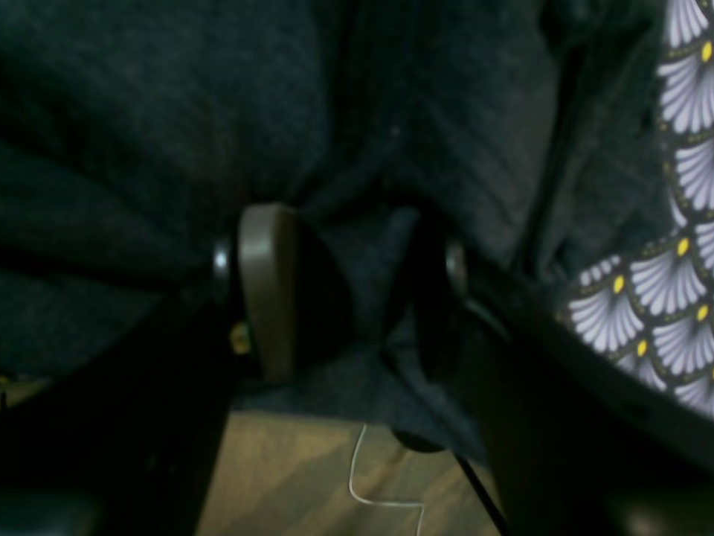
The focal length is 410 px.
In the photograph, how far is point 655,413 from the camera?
2.09 inches

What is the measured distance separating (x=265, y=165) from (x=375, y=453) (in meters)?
1.038

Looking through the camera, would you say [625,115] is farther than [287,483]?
No

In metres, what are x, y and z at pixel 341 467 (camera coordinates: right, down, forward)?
(-0.040, 0.494, 1.009)

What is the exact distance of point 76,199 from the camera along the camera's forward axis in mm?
96

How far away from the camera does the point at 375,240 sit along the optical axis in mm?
100

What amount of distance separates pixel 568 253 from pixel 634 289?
0.051 meters

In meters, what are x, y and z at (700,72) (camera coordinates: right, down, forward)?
(0.113, -0.064, 0.133)

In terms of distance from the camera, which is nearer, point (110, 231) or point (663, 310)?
point (110, 231)

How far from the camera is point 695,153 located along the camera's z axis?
0.458 feet

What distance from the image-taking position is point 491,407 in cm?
8.2

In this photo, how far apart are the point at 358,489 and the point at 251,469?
0.908ft

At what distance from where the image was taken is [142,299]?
0.352 ft

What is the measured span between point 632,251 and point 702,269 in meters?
0.031

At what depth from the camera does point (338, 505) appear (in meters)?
1.033

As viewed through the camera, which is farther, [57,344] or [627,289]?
[627,289]

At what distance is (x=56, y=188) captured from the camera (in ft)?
0.314

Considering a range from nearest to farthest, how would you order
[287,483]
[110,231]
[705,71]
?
[110,231], [705,71], [287,483]

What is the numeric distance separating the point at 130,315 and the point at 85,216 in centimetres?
2.8

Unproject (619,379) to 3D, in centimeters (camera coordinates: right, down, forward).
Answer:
(3.9, 1.7, 6.0)

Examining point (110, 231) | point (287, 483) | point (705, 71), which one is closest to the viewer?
point (110, 231)

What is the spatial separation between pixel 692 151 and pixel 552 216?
7.4 cm

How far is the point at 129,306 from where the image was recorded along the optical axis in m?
0.107
